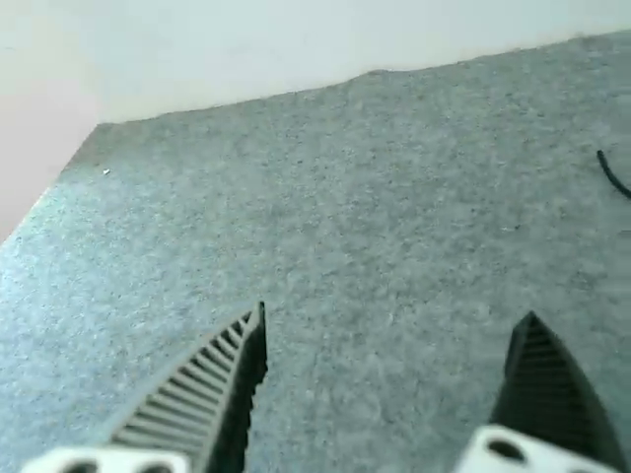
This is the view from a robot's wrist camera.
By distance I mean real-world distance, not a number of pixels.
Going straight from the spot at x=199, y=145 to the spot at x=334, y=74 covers 6.4 inches.
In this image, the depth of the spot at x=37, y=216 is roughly 18.3 inches.
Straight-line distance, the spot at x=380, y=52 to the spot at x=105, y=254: 13.0 inches.
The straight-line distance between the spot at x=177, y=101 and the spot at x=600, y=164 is 17.3 inches.
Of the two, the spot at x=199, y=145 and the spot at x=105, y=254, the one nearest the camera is the spot at x=105, y=254.
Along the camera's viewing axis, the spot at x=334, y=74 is 19.0 inches out.
